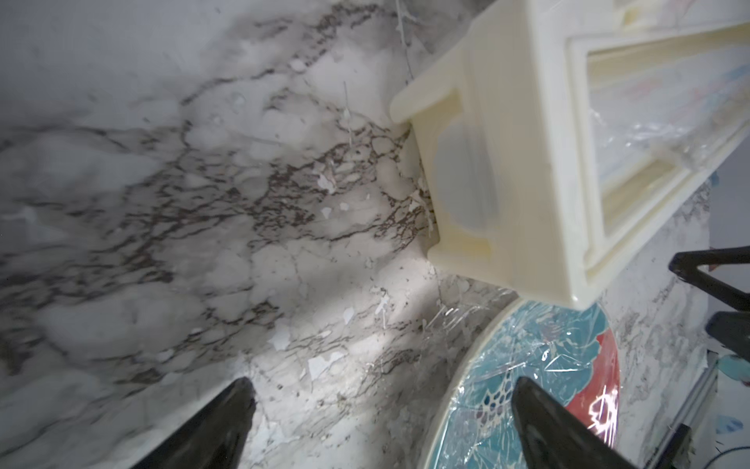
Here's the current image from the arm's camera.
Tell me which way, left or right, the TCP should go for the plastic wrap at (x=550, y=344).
right
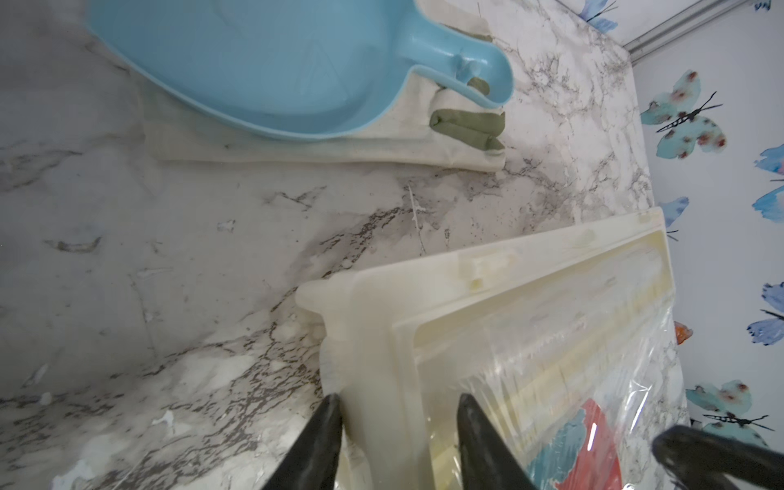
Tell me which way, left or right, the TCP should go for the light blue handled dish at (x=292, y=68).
left
